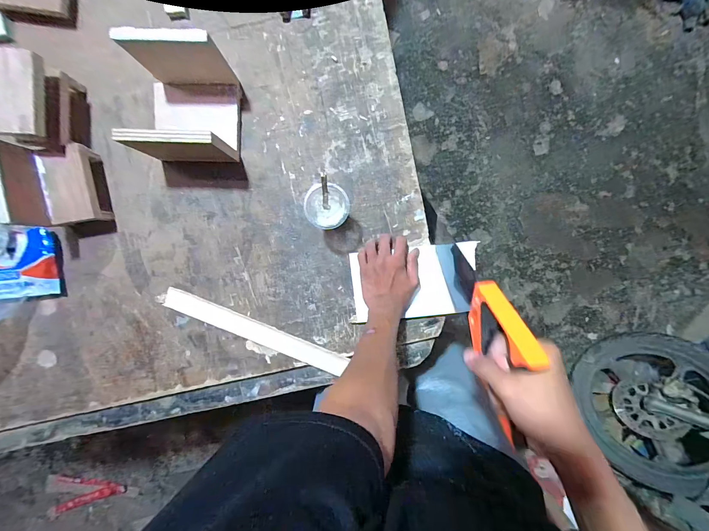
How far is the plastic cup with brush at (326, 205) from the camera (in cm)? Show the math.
Edge pixels: (308, 190), (345, 222)
True size across the line of sight ≈ 8.5 cm
Apparent size = sqrt((345 - 308)^2 + (222 - 190)^2) = 49 px
Focal length ≈ 310 px
Distance = focal length * true size / apparent size = 310 * 8.5 / 49 = 53.8 cm
